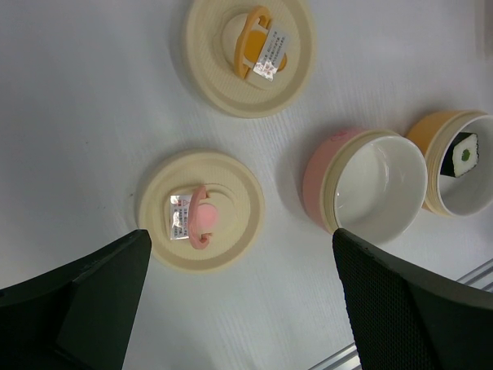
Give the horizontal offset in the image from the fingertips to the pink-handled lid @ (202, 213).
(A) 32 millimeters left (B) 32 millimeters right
(A)

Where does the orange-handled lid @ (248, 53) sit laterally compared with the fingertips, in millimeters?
7 millimeters right

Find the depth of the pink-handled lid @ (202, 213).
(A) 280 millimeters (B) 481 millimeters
(A)

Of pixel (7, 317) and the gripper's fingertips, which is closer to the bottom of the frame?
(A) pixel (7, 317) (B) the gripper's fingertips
(A)

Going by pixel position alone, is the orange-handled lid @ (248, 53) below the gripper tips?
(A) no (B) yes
(A)

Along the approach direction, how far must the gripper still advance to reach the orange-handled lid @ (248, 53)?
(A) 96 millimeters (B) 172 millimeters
(B)

